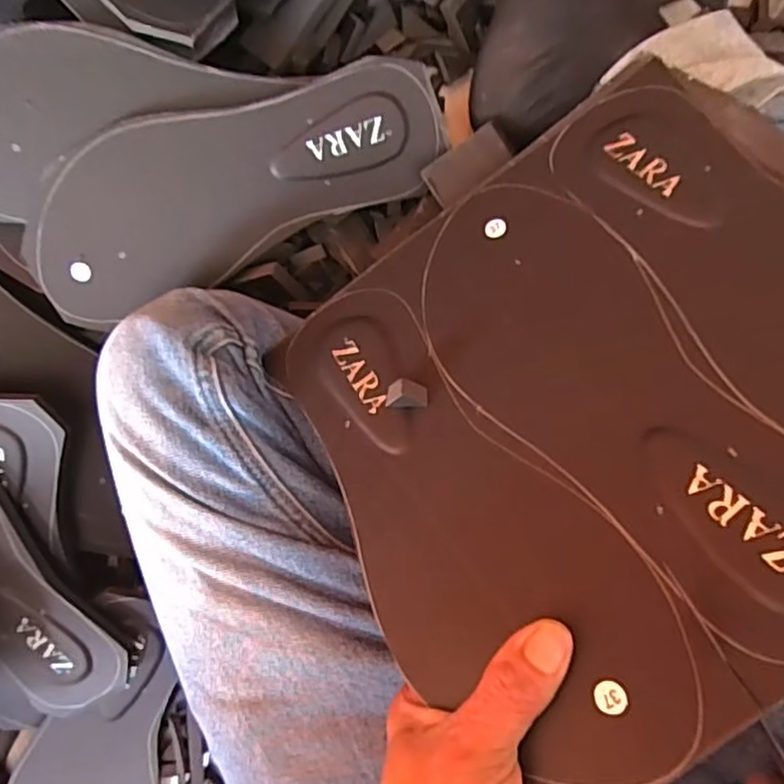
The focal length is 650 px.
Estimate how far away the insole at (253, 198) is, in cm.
38.0
